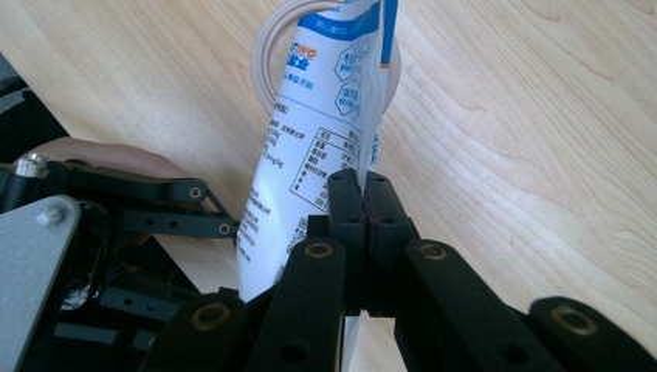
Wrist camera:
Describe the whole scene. Black jaws in the foreground pinch the edge of a white packet with blue areas and printed text. A pale ring-shaped object sits behind the top of the packet on a light tabletop. Another dark mechanical arm with a grey metal plate is at the left.
Can you tell if the surface at (485, 254) is more than 0.4 m away from the camera? No.
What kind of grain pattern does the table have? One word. Wood
camera distance: the surface at (389, 194) less than the surface at (115, 194)? Yes.
How much extra distance from the camera does the surface at (642, 206) have compared with the pouch at (326, 126)? 0.128 m.
what is the distance from camera to the surface at (85, 130) minus the distance to the surface at (19, 244) 0.170 m.
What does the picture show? A black gripper is holding a white and blue printed packet above a light wooden surface.
